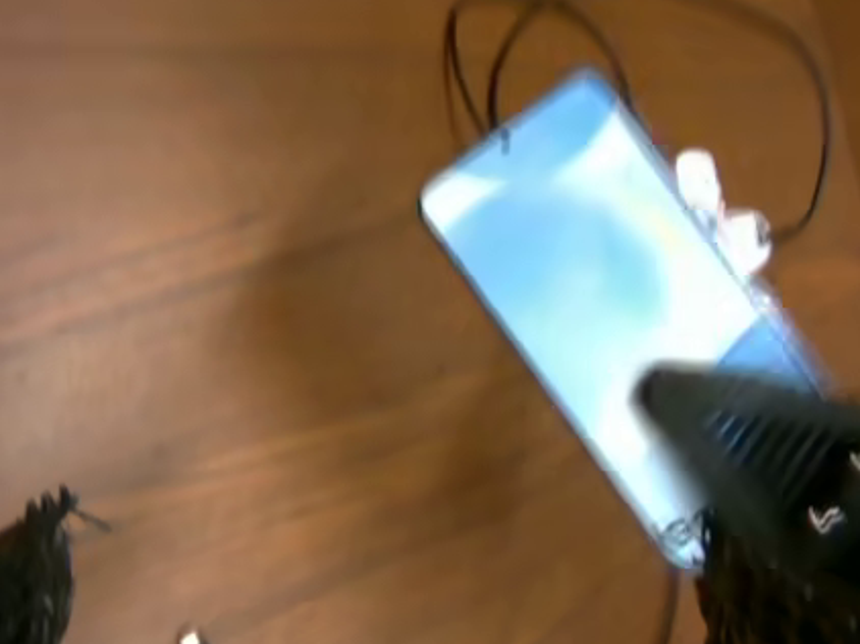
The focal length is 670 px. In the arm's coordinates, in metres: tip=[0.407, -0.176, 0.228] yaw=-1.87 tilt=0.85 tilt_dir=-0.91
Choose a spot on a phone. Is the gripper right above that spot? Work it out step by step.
Phone: at (606, 284)
Where the gripper would land: (93, 481)
Error right in the image ≈ 0.119 m
Error up in the image ≈ 0.068 m
Image right, in the arm's axes = (cos(yaw), sin(yaw)) = (cos(-1.87), sin(-1.87)) = (-0.295, -0.956)
Image up, in the arm's axes = (-sin(yaw), cos(yaw)) = (0.956, -0.295)
Move = error right × image right + error up × image up = 0.119 × (-0.295, -0.956) + 0.068 × (0.956, -0.295) = (0.030, -0.134) m
New position = tip + move = (0.407, -0.176) + (0.030, -0.134) = (0.437, -0.310) m
Distance to move = √(0.030² + (-0.134)²) = 0.137 m
Lined up (within 0.02 m)? 0.137 ≥ 0.02, so no
